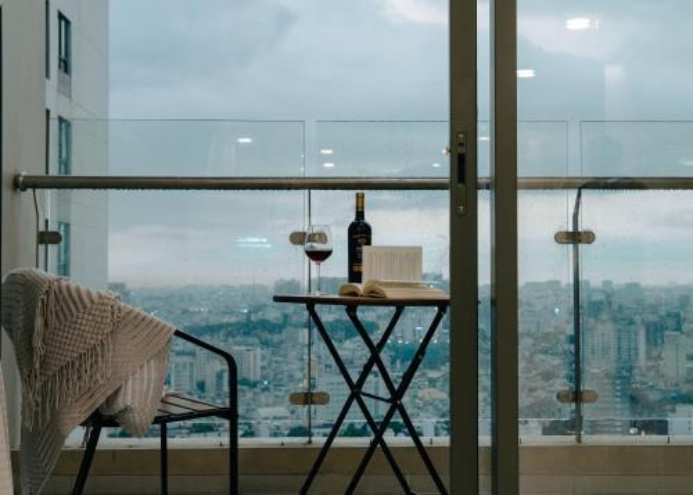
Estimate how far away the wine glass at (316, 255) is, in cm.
335.0
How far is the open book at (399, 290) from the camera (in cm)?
288.5
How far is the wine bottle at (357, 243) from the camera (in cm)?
320.5
